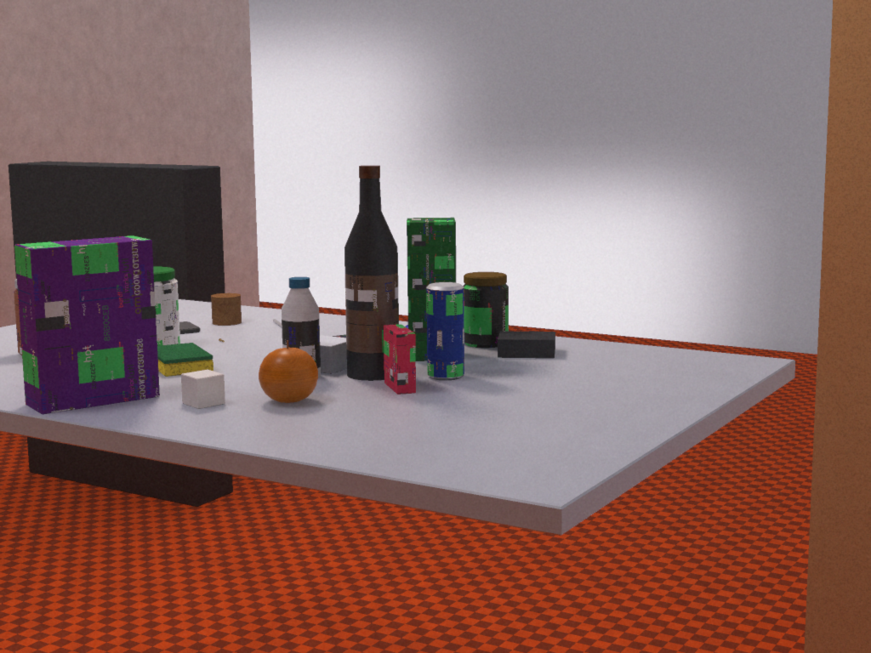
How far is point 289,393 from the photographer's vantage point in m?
1.669

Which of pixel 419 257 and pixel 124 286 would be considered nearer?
pixel 124 286

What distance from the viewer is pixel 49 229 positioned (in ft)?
13.445

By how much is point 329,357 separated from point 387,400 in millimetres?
188

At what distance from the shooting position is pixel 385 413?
163.8 centimetres

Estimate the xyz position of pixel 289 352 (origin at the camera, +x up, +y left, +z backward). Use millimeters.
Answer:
(-34, 190, -1679)

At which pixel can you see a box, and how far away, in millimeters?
[526, 344], 1965 millimeters

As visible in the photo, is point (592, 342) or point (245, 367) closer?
point (245, 367)

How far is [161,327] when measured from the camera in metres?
2.027

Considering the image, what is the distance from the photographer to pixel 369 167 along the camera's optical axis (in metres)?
1.794

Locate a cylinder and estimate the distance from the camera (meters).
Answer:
(226, 309), 2.266 meters

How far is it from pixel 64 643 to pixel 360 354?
5.086 ft

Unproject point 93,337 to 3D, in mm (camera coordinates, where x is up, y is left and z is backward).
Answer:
(-15, 446, -1675)

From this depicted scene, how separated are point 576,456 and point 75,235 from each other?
293.6cm

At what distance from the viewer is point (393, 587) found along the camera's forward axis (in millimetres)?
3297

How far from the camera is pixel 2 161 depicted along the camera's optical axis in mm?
5240

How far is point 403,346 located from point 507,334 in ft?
1.035

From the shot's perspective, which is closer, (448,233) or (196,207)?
(448,233)

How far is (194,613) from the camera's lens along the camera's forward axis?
3.148 m
